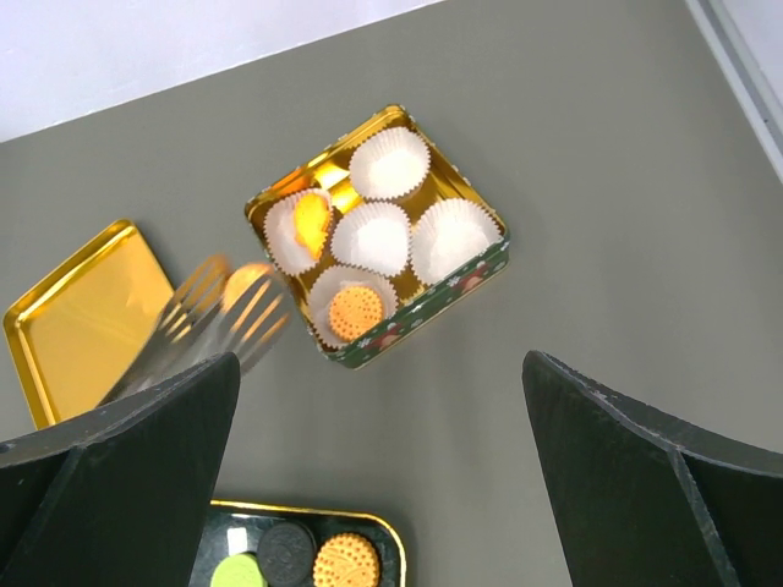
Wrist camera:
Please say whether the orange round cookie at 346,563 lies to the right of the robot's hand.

no

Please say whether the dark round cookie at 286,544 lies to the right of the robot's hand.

no

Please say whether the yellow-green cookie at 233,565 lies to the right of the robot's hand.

no

